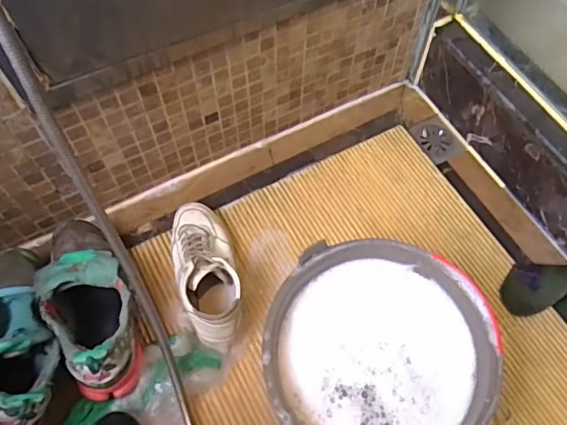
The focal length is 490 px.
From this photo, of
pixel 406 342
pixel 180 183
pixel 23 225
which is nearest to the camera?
pixel 406 342

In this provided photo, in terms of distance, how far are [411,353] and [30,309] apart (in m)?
0.54

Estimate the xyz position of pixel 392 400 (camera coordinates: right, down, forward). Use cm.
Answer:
(13.3, 22.8, 59.3)

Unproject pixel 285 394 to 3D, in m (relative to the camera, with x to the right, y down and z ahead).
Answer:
(0.003, 0.217, 0.592)

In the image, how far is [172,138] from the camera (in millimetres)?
850

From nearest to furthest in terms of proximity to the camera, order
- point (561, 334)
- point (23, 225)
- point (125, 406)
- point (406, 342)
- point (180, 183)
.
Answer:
point (406, 342) → point (125, 406) → point (561, 334) → point (23, 225) → point (180, 183)

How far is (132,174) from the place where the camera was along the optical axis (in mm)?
869

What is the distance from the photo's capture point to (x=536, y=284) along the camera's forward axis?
31.49 inches

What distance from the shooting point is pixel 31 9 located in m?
0.57

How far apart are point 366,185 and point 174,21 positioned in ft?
1.45

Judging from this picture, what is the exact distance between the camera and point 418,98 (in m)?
1.06

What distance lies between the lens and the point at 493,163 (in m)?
0.93

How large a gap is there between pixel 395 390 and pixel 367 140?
1.729ft

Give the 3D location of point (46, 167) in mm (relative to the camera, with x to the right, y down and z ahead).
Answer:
(-358, -68, 772)

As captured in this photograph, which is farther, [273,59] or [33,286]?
[273,59]

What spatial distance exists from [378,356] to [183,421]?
0.957 ft

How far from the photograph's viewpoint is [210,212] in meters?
0.86

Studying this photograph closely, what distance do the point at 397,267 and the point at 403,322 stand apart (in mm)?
76

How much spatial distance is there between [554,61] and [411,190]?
2.066ft

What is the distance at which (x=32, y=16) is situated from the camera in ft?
1.88

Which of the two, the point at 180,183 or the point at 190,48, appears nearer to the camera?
the point at 190,48

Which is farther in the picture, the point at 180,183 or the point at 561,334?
the point at 180,183

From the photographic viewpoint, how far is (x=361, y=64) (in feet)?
3.15
